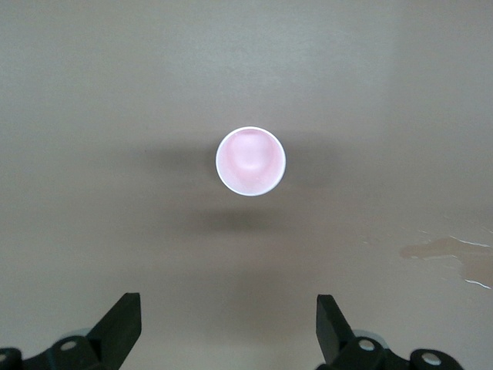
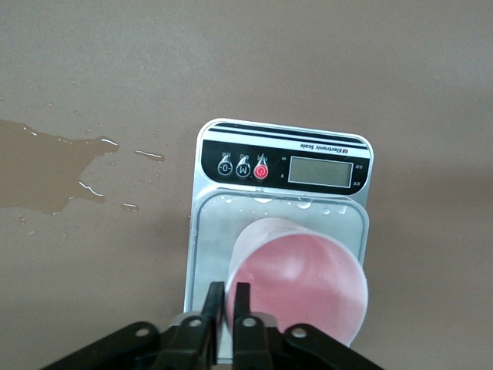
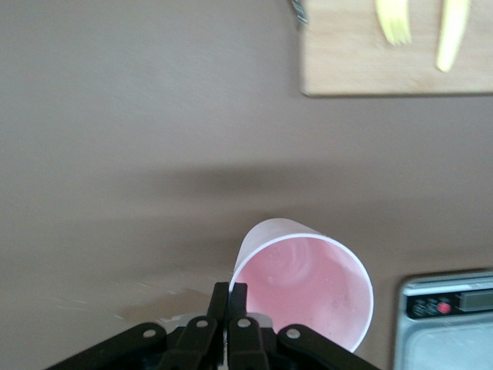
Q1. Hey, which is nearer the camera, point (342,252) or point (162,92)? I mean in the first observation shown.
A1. Point (162,92).

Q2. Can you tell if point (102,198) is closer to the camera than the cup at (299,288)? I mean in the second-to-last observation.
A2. No.

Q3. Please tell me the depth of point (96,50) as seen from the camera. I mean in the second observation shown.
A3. 9.2 in.

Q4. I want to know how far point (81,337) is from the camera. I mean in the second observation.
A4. 10.5 in.

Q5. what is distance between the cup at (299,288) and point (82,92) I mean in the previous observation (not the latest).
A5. 8.9 in.

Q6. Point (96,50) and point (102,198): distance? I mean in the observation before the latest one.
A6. 4.7 in.

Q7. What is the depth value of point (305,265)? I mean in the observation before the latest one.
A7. 8.7 in.

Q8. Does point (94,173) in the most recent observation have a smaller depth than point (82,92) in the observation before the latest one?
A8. No.

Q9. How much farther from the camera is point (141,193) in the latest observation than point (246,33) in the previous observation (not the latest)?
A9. 2.0 in.

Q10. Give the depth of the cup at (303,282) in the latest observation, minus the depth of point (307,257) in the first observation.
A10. -9.0 in.

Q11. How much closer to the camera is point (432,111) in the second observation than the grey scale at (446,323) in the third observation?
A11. 2.6 in.

